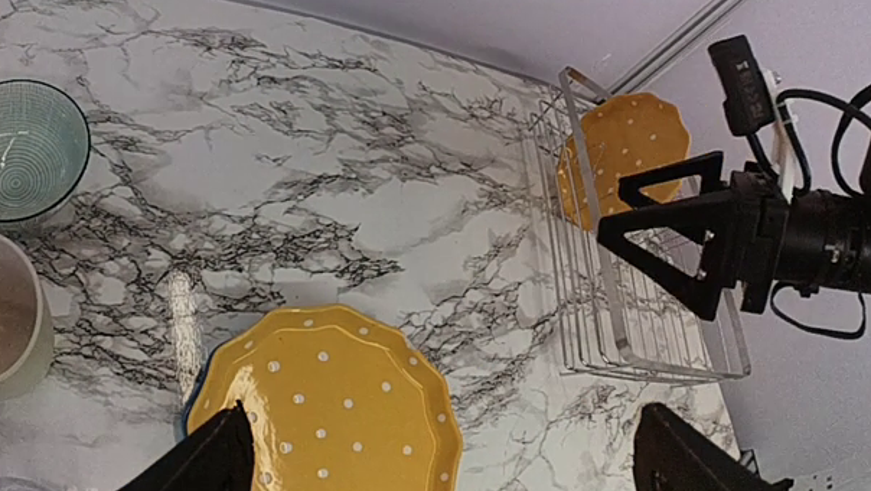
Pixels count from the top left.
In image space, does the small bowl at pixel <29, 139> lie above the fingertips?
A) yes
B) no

A

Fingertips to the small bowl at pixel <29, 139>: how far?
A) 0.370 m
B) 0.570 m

A

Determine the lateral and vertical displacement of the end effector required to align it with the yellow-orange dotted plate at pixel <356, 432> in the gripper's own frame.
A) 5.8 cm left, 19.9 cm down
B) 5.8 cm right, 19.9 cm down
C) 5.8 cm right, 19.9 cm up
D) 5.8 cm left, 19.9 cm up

A

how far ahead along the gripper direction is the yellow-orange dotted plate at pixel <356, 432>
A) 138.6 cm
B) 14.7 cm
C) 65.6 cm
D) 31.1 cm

B

